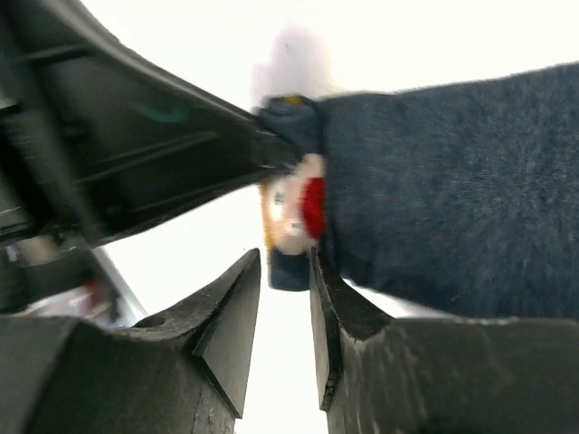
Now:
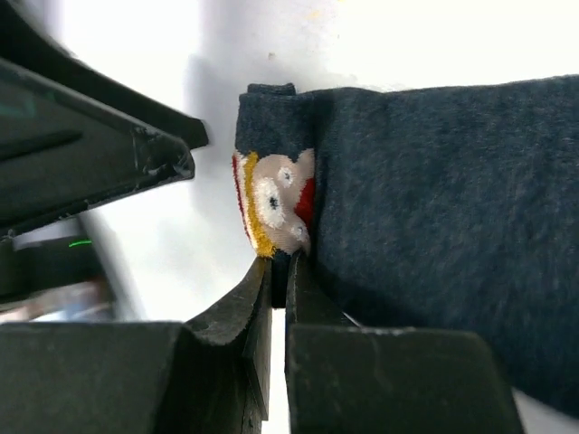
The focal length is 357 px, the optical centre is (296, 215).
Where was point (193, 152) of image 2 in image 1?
hidden
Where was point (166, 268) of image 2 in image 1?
[173, 251]
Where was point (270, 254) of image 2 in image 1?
moved
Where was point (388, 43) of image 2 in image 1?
out of view
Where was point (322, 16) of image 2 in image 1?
out of view
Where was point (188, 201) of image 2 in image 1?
hidden
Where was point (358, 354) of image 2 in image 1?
on the gripper
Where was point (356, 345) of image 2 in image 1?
on the gripper
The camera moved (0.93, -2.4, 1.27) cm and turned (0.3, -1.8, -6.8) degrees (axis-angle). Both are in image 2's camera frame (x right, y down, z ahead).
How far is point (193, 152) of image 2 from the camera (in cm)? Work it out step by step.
Same point in image 1: hidden, so can't triangulate
Depth by eye ≈ 22.7 cm
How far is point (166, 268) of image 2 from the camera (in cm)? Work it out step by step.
Same point in image 1: (173, 251)
Lens distortion: small
With the camera's turn undone = (173, 251) rotated by (-0.3, 1.8, 6.8) degrees = (182, 238)
Disparity in y = 238 - 268 = -30 px
Pixels from centre = 238 - 215 = 23 px
Depth = (focal length · move down - pixels from centre · move ahead) / disparity = (357 · (-2.4) - 23 · 1.27) / (-30) = (-856.8 - 29.21) / (-30) = -886.01 / (-30) = 29.5 cm
